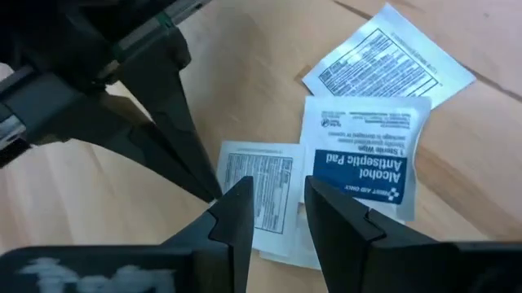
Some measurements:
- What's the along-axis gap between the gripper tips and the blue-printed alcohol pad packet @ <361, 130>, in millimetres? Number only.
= 15
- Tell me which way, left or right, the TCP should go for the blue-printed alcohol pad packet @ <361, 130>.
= right
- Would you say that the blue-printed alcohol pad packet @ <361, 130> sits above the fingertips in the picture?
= yes
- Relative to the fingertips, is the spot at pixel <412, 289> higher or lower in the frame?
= lower
